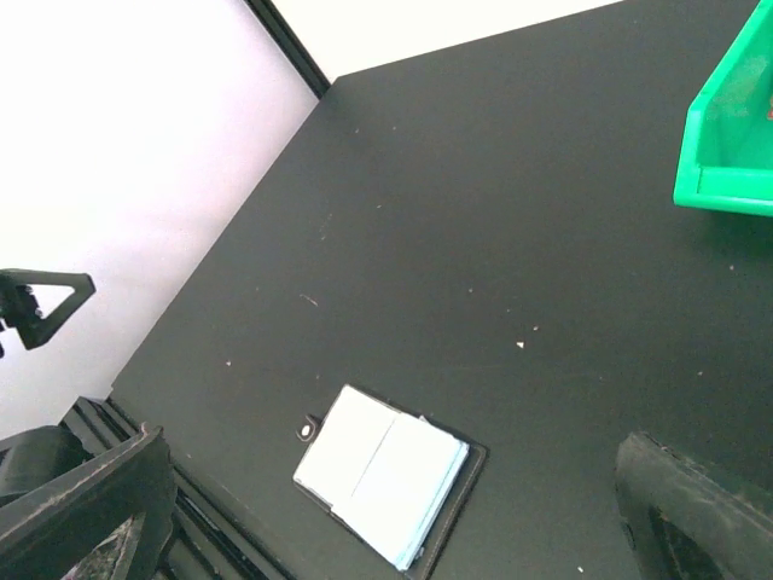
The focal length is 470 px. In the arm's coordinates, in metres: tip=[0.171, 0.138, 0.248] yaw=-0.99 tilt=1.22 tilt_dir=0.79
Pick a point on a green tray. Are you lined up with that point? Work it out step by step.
Green tray: at (731, 148)
Going straight down, the gripper lands: below the picture
Offset right in the picture: about 0.168 m
Offset up in the picture: about 0.278 m
Picture right, in the arm's axes = (cos(yaw), sin(yaw)) = (cos(-0.99), sin(-0.99)) = (0.549, -0.836)
Picture up, in the arm's axes = (-sin(yaw), cos(yaw)) = (0.836, 0.549)
Move = offset right * picture right + offset up * picture up = 0.168 * (0.549, -0.836) + 0.278 * (0.836, 0.549) = (0.325, 0.012) m
Goal = tip + move = (0.171, 0.138) + (0.325, 0.012) = (0.496, 0.150) m
Length of the move = sqrt(0.325^2 + 0.012^2) = 0.325 m
Lined up (within 0.02 m)? 0.325 >= 0.02, so no
